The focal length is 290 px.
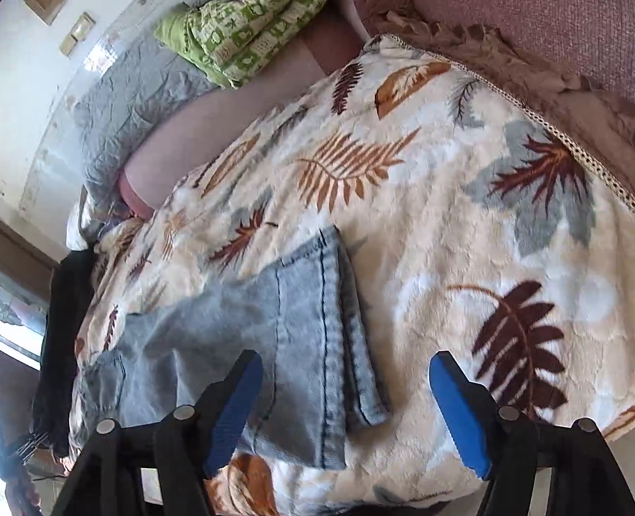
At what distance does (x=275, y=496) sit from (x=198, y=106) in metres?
0.755

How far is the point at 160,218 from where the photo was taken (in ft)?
2.115

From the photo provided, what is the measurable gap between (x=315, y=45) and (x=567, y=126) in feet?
1.809

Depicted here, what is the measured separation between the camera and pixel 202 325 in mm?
295

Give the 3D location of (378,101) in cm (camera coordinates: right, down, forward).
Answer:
(8.1, -22.3, 36.4)

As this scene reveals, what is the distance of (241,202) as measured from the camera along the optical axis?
417 millimetres

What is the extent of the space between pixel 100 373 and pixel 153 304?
0.184m

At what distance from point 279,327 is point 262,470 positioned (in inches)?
4.89

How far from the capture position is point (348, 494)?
153 millimetres

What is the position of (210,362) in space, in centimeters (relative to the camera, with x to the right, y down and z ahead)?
(-10.2, 9.6, 24.8)

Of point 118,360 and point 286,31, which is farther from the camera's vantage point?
point 286,31

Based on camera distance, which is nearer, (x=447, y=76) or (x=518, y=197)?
(x=518, y=197)

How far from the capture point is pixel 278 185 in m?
0.384

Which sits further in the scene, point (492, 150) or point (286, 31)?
point (286, 31)

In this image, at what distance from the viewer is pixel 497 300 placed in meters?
0.157

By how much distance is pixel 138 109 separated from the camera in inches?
22.46

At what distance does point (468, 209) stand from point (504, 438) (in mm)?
184

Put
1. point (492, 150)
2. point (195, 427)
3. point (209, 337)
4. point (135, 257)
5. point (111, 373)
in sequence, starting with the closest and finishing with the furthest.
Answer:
1. point (195, 427)
2. point (492, 150)
3. point (209, 337)
4. point (111, 373)
5. point (135, 257)

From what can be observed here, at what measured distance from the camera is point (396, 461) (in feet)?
0.480

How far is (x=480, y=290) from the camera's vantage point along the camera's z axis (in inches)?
6.56

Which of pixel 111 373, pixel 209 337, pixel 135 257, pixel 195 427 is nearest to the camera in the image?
pixel 195 427

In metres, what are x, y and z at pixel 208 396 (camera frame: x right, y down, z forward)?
(-0.036, 0.044, 0.082)

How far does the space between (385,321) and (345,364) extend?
0.135ft
